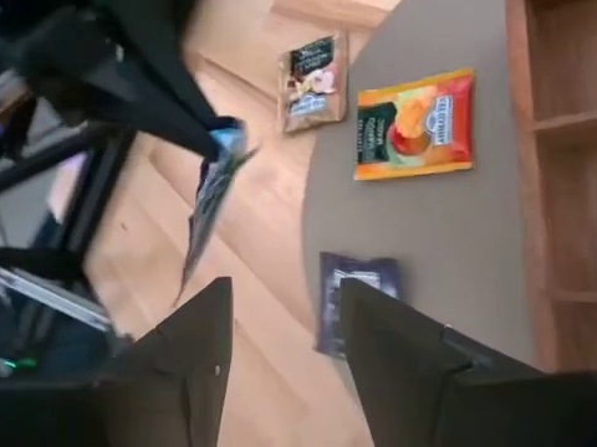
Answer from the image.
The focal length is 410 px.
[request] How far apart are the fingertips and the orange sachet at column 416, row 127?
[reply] around 201 millimeters
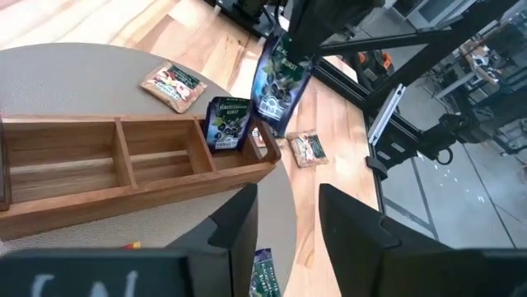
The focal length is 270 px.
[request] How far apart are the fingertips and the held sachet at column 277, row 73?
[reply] around 129 millimeters
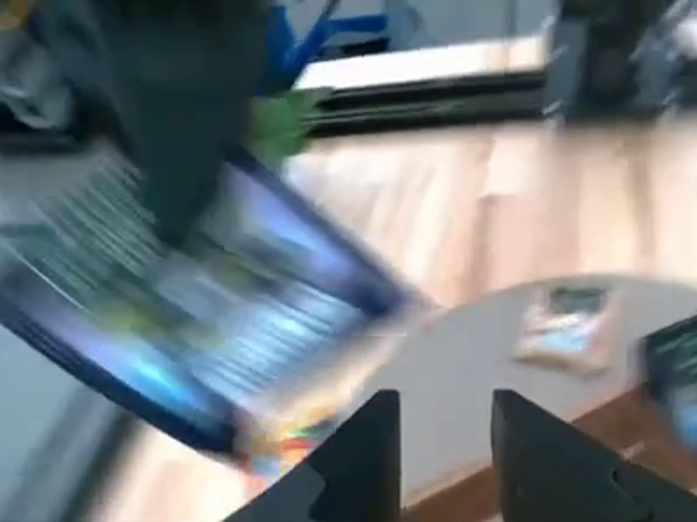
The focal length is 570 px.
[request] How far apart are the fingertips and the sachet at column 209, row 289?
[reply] around 59 millimeters
